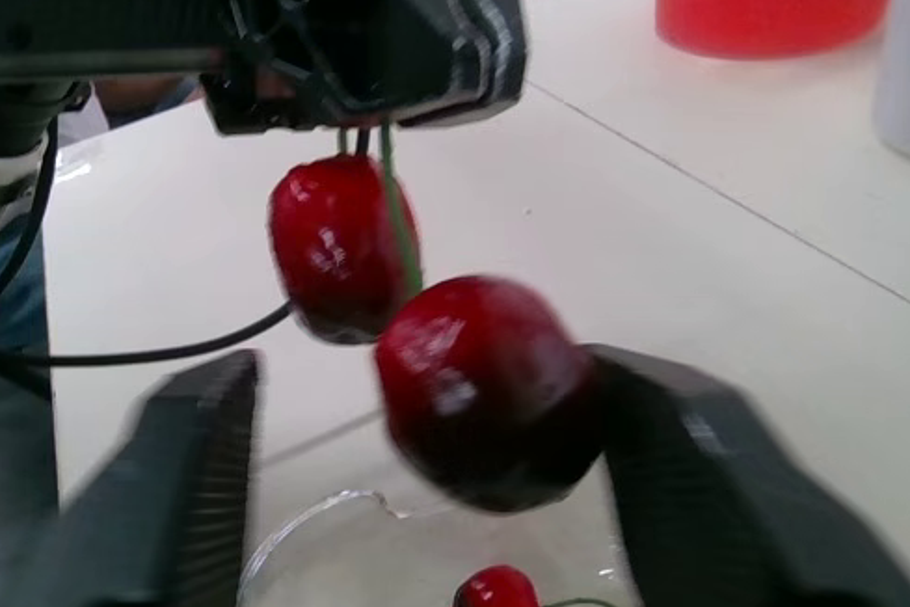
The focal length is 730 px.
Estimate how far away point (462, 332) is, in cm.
8.9
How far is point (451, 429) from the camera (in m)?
0.086
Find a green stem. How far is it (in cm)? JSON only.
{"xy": [406, 246], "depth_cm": 10.1}
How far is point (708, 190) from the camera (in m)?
0.417
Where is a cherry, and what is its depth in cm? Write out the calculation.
Position in the image: (490, 390)
Opposite edges: (469, 278), (512, 510)
Size in pixels = √((512 - 469)² + (510 - 278)²) = 236 px
Real size ≈ 3.0 cm
Distance from the camera = focal length · real size / size in pixels = 730 · 3.0 / 236 = 9.3 cm
